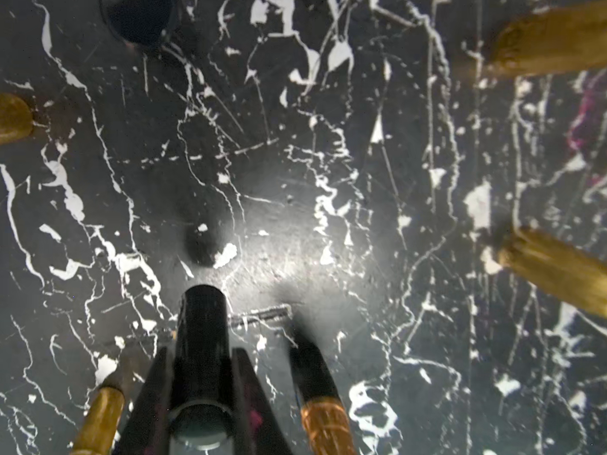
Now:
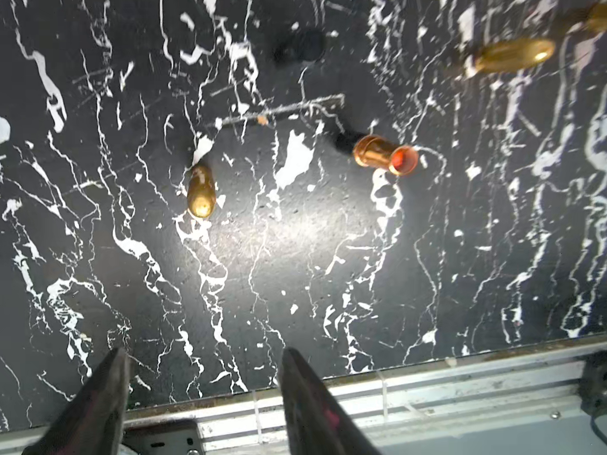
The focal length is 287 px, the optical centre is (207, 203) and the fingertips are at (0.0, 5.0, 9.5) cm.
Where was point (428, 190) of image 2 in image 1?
[436, 407]
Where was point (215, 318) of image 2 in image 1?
out of view
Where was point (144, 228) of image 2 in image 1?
[53, 446]
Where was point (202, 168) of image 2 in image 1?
[108, 389]
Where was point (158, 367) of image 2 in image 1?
out of view
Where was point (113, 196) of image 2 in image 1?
[7, 416]
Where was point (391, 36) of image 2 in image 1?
[353, 230]
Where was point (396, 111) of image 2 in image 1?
[374, 319]
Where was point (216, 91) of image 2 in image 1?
[108, 308]
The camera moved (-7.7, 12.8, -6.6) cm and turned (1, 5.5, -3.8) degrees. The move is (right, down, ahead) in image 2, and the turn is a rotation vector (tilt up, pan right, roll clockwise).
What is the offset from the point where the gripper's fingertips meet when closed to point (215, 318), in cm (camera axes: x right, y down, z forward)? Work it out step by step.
In image 1: out of view, so can't triangulate
Depth: about 27.2 cm
Right of the camera: about 0.8 cm
Down from the camera: about 10.3 cm
Offset = (right, down, depth) - fingertips = (0.8, 10.3, 27.2) - (0.0, 5.0, 9.5) = (0.8, 5.3, 17.7) cm
Between the fingers? no
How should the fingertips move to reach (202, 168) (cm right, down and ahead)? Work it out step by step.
In image 1: (108, 389)
Lens distortion: small
With the camera's turn undone = (108, 389) rotated by (-1, -5.5, 3.8) degrees = (61, 396)
Parallax in y = 396 - 168 = 228 px
Pixels from centre = 396 - 203 = 193 px
Depth = (focal length * move down - pixels from centre * move ahead) / parallax = (287 * 12.8 - 193 * (-6.6)) / 228 = (3673.6 - (-1273.8)) / 228 = 4947.4 / 228 = 21.7 cm
Right of the camera = (x - centre x) * depth / focal length = (202 - 207) * 21.7 / 287 = -0.4 cm
Down from the camera = (y - centre y) * depth / focal length = (168 - 203) * 21.7 / 287 = -2.6 cm
Offset = (right, down, depth) - fingertips = (-0.4, -2.6, 21.7) - (0.0, 5.0, 9.5) = (-0.4, -7.6, 12.2) cm
Between the fingers? no
